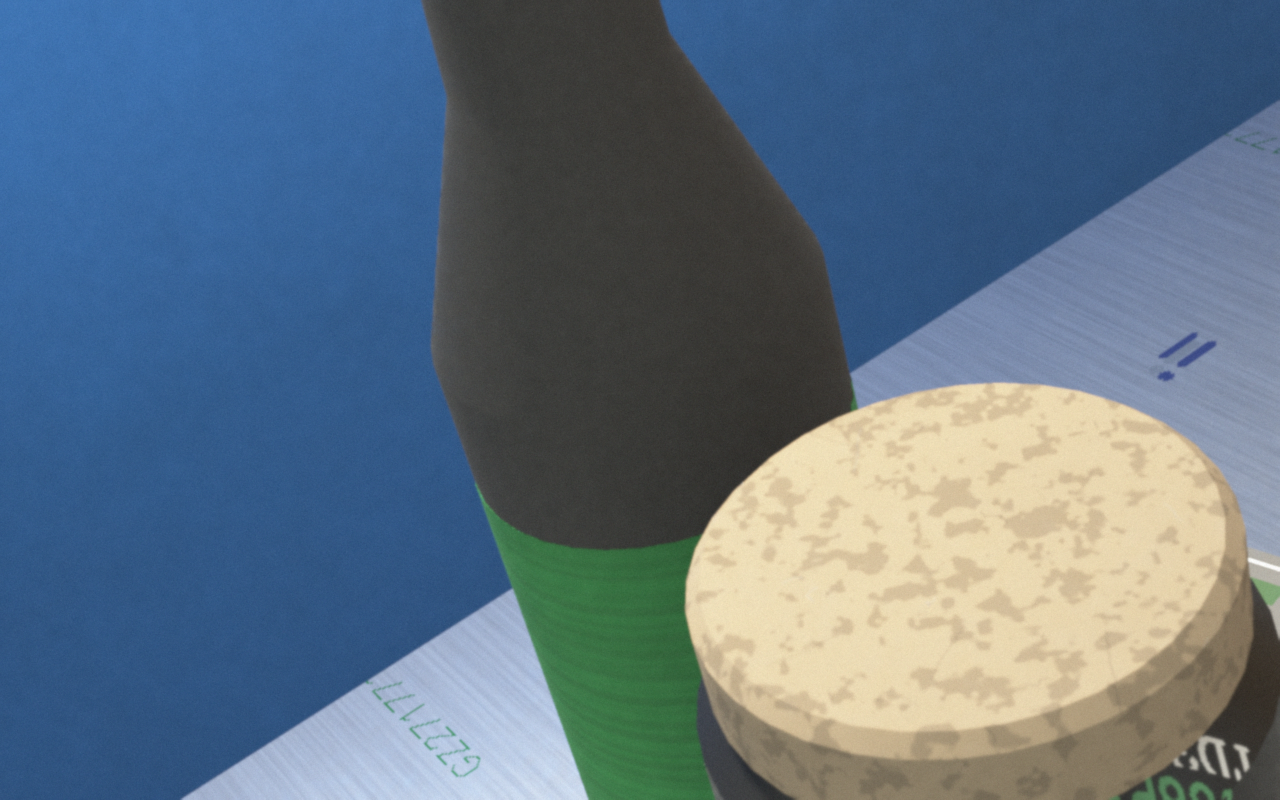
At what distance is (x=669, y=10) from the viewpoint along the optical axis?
62.6cm

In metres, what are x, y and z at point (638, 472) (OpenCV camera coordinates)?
(0.000, 0.010, 0.293)

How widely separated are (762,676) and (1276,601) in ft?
0.596

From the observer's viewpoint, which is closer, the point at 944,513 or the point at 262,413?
the point at 944,513

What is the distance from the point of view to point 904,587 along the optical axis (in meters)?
0.230

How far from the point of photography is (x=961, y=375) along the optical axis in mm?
511

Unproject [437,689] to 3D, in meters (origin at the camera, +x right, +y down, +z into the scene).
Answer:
(-0.045, 0.064, 0.463)

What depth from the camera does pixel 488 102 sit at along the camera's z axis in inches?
10.94

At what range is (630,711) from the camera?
0.323m

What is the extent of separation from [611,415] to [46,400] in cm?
31.1

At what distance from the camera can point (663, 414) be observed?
28.8 cm

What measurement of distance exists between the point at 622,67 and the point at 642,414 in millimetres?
47

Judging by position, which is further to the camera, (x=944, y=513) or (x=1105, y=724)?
(x=944, y=513)

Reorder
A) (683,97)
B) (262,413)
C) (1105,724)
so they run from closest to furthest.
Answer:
1. (1105,724)
2. (683,97)
3. (262,413)

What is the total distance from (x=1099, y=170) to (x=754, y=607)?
0.559 meters

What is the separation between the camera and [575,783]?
43.0cm

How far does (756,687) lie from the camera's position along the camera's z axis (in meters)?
0.223

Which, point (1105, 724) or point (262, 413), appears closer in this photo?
point (1105, 724)

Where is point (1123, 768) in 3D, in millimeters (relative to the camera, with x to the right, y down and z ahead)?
(49, 38, 215)

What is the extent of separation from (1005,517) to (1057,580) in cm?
1.3

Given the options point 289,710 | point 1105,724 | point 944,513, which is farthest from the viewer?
point 289,710

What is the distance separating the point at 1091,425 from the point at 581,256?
7.4 cm

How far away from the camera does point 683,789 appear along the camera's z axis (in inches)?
13.00
